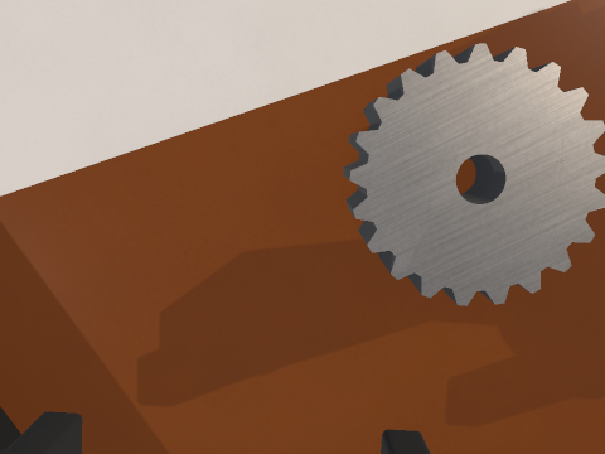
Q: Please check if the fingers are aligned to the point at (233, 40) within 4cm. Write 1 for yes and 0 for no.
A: 0
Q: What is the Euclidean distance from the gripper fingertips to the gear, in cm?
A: 7.9
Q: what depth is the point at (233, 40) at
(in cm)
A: 12.3
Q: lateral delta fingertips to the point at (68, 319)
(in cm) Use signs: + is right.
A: -3.9
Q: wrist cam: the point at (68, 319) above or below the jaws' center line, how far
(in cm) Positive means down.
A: -2.4
